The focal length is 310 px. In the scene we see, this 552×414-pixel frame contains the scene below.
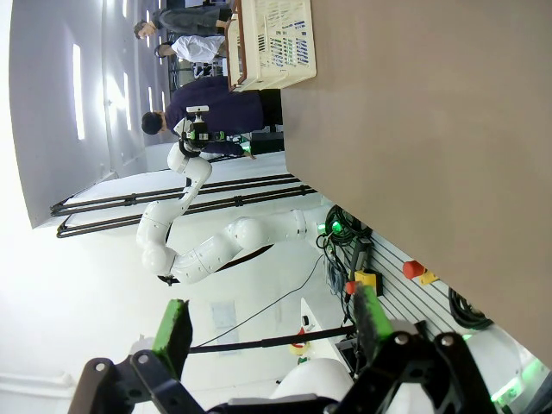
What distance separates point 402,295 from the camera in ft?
2.547

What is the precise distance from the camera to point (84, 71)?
2.836 metres

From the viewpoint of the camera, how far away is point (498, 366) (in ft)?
1.209

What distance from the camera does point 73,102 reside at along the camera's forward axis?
2630mm

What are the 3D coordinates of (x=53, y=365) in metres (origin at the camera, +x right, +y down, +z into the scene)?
(-1.969, 1.353, 2.028)

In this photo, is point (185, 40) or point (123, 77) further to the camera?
point (123, 77)

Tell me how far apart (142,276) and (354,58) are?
1.962 meters

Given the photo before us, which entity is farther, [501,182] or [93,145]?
[93,145]

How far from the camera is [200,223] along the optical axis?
1.965 m

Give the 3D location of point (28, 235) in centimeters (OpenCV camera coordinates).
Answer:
(-181.0, 16.0, 177.6)

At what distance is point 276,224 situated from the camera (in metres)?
1.088

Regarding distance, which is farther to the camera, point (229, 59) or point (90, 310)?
point (90, 310)

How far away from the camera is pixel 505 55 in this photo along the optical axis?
0.819 feet

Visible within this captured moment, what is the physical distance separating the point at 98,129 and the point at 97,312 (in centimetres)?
235.2

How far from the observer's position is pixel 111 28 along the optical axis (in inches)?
140.55

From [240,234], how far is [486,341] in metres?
0.820

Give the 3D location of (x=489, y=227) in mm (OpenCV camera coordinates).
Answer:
(272, 18, 329)

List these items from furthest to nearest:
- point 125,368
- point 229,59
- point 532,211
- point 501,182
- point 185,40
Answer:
point 185,40 > point 229,59 > point 501,182 > point 532,211 > point 125,368

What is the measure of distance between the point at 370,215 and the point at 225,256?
588 mm

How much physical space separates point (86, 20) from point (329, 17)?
142.77 inches

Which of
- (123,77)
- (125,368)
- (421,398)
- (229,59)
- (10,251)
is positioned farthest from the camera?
(123,77)

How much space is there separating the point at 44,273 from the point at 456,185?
252.7cm

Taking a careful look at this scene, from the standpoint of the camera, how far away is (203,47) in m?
3.136
